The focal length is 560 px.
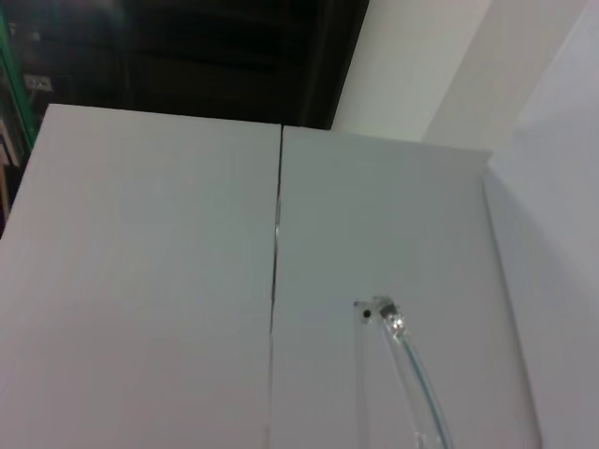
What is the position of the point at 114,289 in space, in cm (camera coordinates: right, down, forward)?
(-25.8, 8.6, 76.9)

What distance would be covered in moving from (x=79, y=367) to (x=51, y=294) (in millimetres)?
110

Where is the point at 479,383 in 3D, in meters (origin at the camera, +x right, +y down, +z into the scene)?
(0.228, 0.207, 0.749)

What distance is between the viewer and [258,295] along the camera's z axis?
0.781m

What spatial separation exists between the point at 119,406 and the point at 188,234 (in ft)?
0.809

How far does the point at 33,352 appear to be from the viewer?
2.360 ft

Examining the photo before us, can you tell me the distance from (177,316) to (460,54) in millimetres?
1100

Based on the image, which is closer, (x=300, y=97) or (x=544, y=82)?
(x=544, y=82)

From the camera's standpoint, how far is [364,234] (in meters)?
0.841

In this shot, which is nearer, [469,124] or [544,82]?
[544,82]

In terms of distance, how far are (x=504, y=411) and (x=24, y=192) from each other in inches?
28.55

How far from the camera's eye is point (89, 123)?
0.889m

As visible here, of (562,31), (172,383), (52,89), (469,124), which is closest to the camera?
(172,383)

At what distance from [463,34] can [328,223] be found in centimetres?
91.3

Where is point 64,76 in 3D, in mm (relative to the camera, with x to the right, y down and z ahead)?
(-1442, -894, 3415)

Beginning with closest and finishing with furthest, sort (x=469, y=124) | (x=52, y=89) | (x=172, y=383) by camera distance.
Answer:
(x=172, y=383), (x=469, y=124), (x=52, y=89)

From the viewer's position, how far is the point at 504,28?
1296mm

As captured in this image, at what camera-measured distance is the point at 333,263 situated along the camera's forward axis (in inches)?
31.99

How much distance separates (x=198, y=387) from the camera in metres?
0.717

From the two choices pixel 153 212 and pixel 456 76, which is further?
pixel 456 76

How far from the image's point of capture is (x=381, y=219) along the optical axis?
857mm

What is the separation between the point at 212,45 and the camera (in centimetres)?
344.7

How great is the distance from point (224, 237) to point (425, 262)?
29.5cm
